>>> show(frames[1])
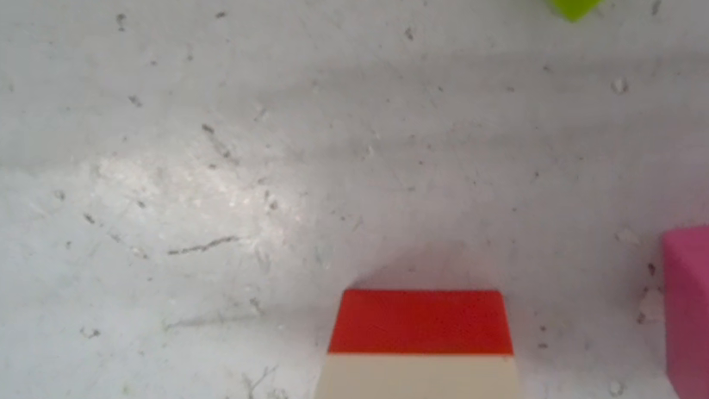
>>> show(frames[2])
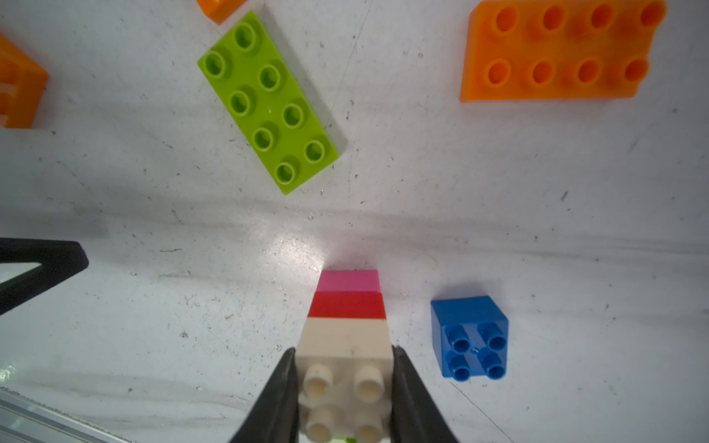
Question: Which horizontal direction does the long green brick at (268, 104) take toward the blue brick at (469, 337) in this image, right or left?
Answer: right

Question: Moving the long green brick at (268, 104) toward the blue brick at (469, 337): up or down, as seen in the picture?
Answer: down

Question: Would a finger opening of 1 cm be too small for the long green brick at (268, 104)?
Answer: yes

